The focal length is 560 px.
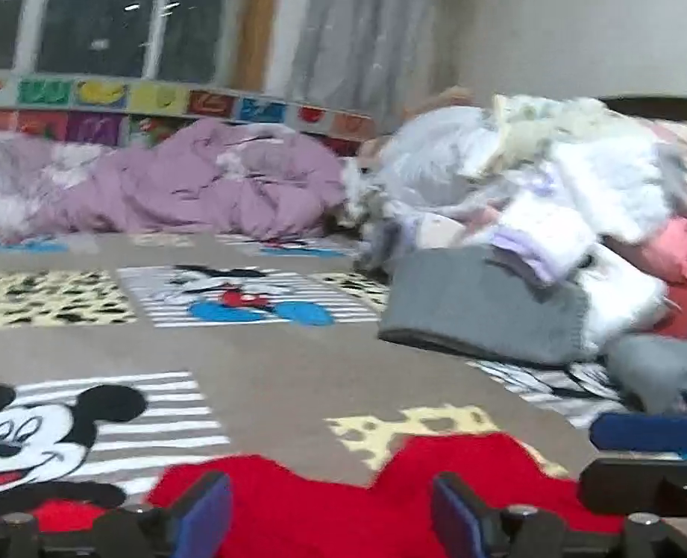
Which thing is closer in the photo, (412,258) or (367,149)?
(412,258)

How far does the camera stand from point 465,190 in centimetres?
105.1

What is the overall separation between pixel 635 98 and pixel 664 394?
3.955ft

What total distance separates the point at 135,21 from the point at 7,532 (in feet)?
5.69

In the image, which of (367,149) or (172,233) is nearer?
(172,233)

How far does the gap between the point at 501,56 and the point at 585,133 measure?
1.15 metres

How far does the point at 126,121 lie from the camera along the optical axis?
5.035ft

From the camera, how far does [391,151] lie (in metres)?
1.43

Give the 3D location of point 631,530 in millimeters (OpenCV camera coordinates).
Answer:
(54, 45, 85)

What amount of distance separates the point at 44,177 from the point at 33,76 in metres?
0.41

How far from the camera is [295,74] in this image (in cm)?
178.5

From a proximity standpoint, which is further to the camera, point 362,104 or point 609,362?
point 362,104

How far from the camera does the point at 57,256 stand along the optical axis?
2.988ft

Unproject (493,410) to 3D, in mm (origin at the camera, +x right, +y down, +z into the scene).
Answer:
(134, 115, 474)

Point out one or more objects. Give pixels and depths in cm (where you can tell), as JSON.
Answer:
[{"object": "Mickey Mouse bedspread", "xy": [257, 397], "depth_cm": 43.3}, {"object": "red knitted garment", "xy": [332, 539]}, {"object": "purple quilt", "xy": [108, 189], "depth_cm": 125.1}]

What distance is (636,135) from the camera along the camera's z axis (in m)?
0.77

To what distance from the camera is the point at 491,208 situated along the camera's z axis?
76.5cm

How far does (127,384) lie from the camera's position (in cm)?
41.6
